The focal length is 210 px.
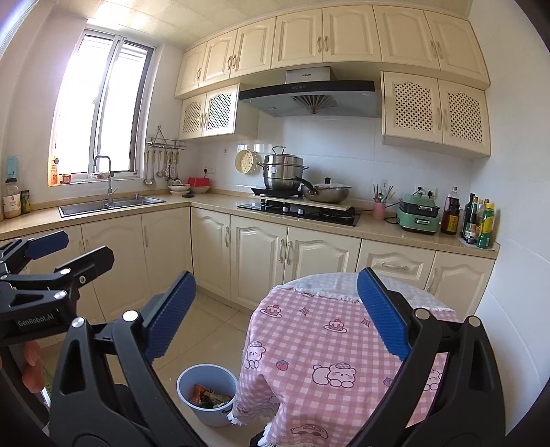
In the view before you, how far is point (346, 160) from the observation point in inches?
59.06

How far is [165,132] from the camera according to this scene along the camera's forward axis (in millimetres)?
1756

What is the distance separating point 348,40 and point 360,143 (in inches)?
30.04

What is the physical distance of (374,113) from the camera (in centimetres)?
126.4

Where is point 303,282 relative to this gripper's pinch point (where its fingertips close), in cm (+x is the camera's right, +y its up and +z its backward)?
(8.2, -18.1, -49.8)

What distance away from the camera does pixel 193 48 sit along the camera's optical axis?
5.139ft

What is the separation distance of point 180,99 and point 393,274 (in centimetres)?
231.7

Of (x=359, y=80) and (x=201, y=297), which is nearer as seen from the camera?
(x=359, y=80)

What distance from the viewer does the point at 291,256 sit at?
46.36 inches

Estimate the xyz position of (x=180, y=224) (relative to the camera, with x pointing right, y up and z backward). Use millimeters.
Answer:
(-706, -92, -1453)

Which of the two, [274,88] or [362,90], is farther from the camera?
[274,88]

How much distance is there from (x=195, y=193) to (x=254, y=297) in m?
1.157

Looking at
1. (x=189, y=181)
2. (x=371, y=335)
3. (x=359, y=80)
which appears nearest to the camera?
(x=371, y=335)

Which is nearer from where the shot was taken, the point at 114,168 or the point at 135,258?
the point at 135,258

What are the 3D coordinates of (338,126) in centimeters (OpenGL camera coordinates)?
(48.2, 66.4, -149.6)

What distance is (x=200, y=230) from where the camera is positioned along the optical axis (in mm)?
1505

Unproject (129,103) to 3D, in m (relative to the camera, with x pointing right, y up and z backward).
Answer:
(-1.361, 1.006, -1.426)

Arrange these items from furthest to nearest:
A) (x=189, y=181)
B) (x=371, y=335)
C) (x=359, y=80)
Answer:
(x=189, y=181)
(x=359, y=80)
(x=371, y=335)

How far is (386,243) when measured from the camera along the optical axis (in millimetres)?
925

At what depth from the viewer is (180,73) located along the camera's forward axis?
1667 millimetres

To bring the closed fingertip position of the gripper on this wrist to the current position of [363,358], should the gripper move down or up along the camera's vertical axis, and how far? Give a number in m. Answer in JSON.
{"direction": "down", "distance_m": 0.247}

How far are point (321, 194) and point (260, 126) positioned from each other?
0.977m

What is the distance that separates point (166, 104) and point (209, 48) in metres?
0.686

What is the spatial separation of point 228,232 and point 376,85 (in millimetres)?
1441

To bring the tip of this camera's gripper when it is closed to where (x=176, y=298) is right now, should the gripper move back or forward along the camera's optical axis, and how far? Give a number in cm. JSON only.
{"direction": "back", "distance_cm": 4.4}

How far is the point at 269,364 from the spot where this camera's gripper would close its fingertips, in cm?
29.7

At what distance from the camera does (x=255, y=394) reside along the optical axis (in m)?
0.313
